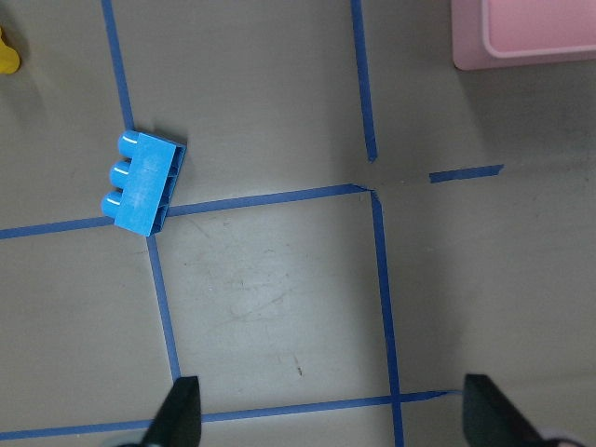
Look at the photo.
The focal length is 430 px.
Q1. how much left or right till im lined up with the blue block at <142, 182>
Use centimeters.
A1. left: 16.5 centimeters

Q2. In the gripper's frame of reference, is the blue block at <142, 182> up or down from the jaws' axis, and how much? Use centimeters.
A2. up: 7.0 centimeters

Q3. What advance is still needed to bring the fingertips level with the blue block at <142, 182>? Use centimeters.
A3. 26.2 centimeters

